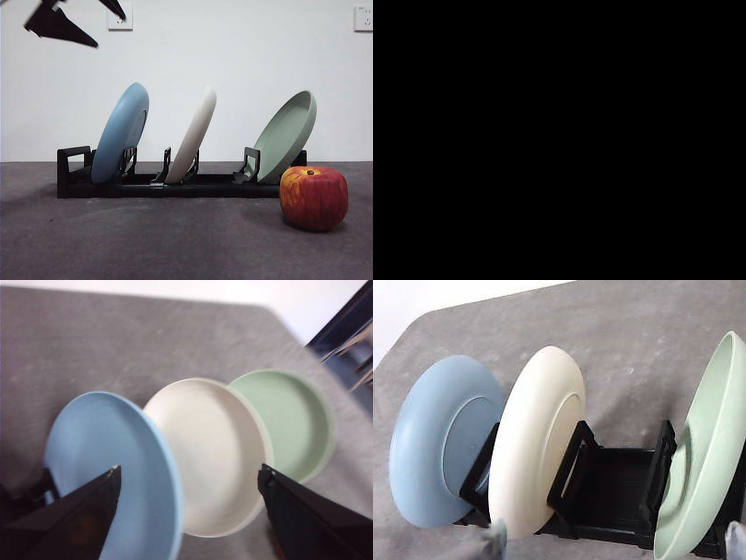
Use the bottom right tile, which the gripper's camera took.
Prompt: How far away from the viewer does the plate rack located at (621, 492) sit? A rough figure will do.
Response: 47 cm

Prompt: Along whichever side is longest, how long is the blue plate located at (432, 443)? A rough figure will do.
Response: 19 cm

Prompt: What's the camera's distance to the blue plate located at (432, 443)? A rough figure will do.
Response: 42 cm

